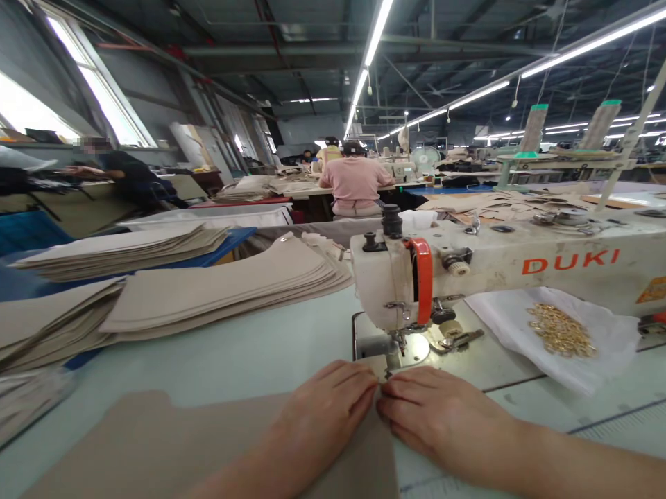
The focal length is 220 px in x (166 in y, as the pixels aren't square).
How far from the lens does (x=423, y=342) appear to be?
0.962ft

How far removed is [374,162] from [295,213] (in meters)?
0.732

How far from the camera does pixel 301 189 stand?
1.911 m

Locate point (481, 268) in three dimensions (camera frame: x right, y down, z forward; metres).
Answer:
(0.125, 0.023, 0.165)

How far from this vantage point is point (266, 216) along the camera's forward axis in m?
1.352

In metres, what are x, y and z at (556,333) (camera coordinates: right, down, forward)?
(0.306, 0.162, 0.236)

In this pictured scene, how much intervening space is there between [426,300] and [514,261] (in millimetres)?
97

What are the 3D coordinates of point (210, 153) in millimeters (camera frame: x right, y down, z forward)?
(-2381, -2686, 5701)

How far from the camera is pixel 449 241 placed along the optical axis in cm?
17.4

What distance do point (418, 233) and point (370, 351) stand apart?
0.757ft

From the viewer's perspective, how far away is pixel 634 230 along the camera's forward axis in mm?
134

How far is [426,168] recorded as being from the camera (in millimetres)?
2121

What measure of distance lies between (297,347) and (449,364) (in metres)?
0.210

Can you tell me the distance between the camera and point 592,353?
0.198 meters

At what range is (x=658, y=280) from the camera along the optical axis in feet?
0.495

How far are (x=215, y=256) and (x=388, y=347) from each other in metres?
0.571

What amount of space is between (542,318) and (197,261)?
0.775 m

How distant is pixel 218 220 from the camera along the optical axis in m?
1.360
